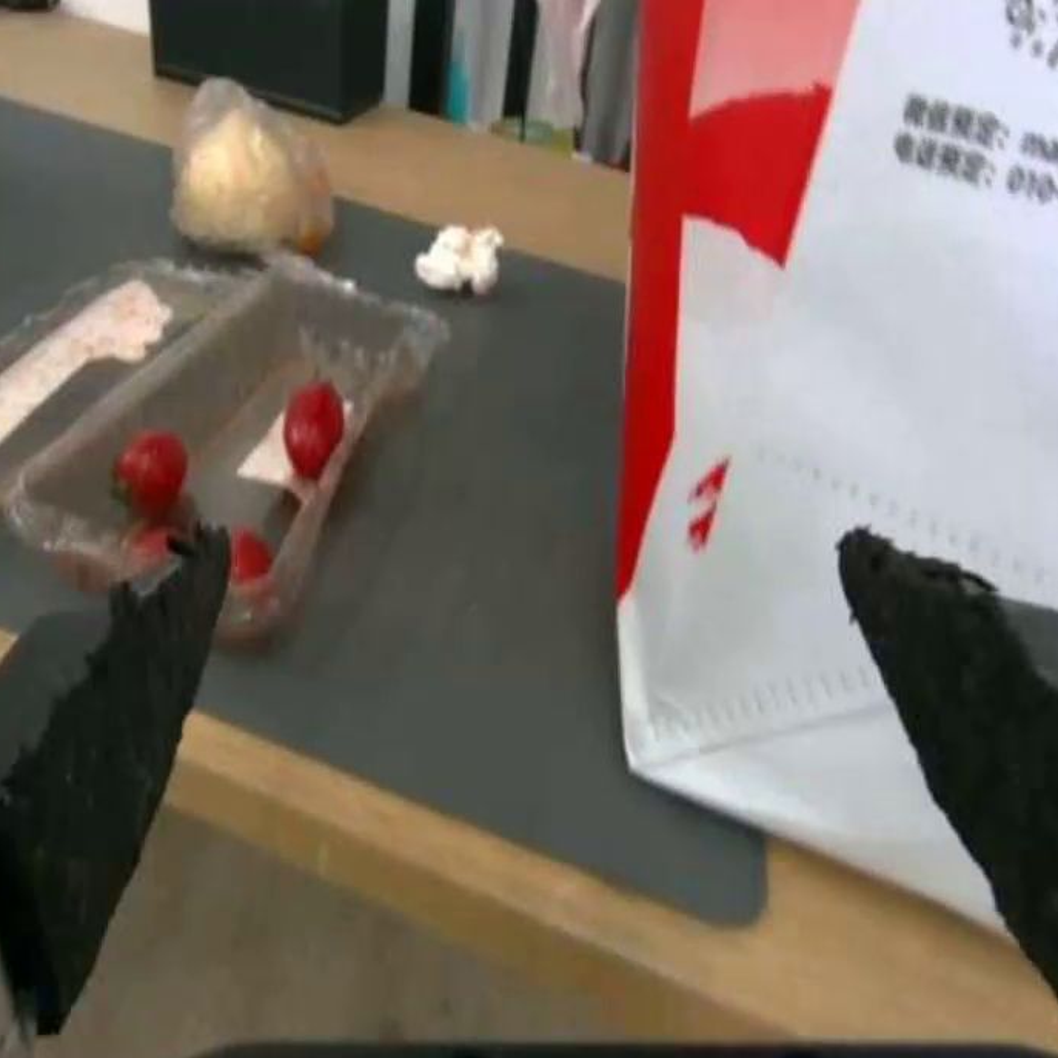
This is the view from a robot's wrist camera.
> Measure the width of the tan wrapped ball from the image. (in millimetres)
94
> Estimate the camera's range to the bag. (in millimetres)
172
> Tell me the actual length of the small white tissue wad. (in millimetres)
54
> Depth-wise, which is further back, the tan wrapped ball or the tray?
tan wrapped ball
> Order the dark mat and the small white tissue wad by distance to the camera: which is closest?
dark mat
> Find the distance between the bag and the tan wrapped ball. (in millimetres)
403
